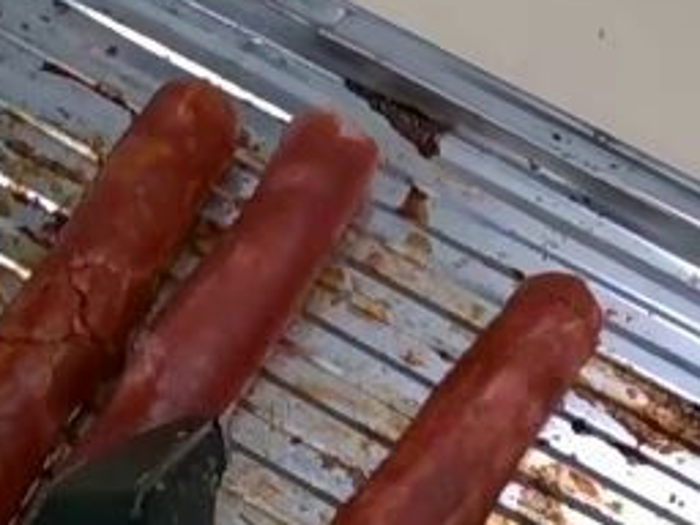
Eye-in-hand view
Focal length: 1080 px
How far into the scene is the spot at 263,143, counting from the camera? Round it. Answer in a sentence. The image puts the spot at 263,143 at a depth of 19 cm.
How far into the scene is the spot at 597,378, counting from the camera? Round it. Answer in a sentence. The image puts the spot at 597,378 at a depth of 18 cm.
How far into the scene is the spot at 433,23, counting from the camera? Round it. Answer in a sentence. The image puts the spot at 433,23 at a depth of 22 cm.
How far into the scene is the spot at 337,493, counting from the camera? Round it. Answer in a sentence. The image puts the spot at 337,493 at a depth of 17 cm.
How far into the scene is the spot at 72,293, counting from the camera? Round it. Answer in a sentence. The image puts the spot at 72,293 at a depth of 16 cm.
How far into the scene is the spot at 162,102, counting from the camera? Round it. Answer in a sentence. The image puts the spot at 162,102 at a depth of 18 cm.
